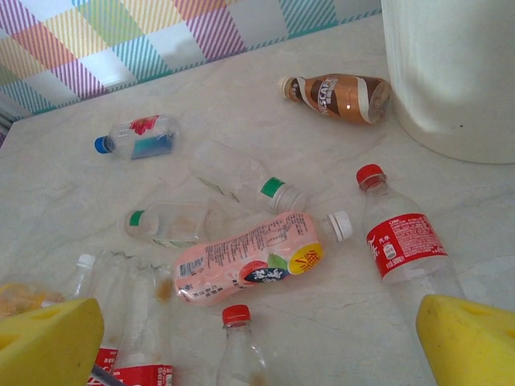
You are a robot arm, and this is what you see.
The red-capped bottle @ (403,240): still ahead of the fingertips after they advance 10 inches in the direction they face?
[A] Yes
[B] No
[B]
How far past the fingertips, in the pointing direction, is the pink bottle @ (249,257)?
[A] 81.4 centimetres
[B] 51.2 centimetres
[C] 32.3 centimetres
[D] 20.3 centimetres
[D]
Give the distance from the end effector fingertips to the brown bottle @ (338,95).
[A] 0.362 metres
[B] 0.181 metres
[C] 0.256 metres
[A]
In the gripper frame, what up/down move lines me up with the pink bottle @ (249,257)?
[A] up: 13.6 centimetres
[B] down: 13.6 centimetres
[B]
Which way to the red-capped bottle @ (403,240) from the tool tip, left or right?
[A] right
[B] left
[A]
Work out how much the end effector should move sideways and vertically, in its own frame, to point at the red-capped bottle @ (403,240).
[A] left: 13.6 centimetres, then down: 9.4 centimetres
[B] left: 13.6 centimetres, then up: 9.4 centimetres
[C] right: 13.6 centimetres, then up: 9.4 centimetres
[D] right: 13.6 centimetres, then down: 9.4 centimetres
[D]
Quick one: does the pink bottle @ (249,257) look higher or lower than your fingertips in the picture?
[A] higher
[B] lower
[A]
